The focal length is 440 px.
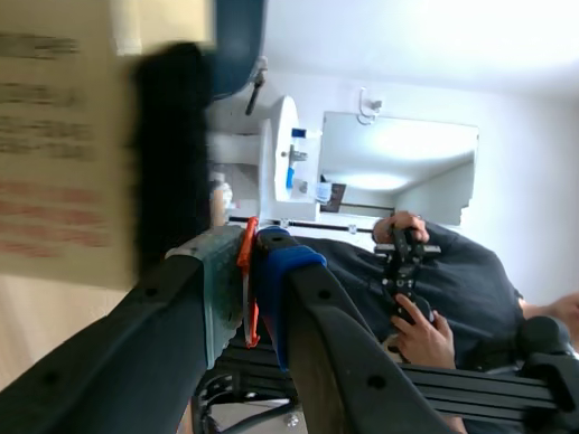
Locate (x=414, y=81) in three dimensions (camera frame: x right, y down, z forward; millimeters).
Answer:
(732, -794, 2573)

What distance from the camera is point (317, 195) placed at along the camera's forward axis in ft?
8.852

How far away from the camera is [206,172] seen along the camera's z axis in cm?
20.1

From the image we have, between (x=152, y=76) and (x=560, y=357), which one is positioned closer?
(x=152, y=76)

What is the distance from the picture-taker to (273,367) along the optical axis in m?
0.789

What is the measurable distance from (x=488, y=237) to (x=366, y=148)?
91.6 cm

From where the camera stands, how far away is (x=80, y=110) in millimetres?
150

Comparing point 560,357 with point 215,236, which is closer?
point 215,236

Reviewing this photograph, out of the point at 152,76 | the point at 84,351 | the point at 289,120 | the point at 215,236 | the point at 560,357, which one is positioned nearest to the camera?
the point at 84,351

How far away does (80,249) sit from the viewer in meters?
0.179

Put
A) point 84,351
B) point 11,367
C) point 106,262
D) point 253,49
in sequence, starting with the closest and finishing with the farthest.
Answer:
point 84,351 → point 106,262 → point 11,367 → point 253,49

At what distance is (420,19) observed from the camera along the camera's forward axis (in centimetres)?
196.1

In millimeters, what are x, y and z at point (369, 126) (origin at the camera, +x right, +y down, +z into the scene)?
(491, -556, 2726)

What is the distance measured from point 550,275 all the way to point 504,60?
1.213m

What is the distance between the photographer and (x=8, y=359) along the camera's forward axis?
25.5 cm

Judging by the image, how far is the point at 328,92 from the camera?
2.680 meters

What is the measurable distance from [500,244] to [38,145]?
105.63 inches

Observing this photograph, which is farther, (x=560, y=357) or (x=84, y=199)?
(x=560, y=357)

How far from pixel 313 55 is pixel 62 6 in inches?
97.47

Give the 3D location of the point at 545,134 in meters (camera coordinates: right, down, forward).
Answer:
(1.470, -0.472, 2.496)

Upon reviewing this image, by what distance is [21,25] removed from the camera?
0.139 m

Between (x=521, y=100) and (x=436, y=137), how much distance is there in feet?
1.663

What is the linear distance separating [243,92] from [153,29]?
8.260ft
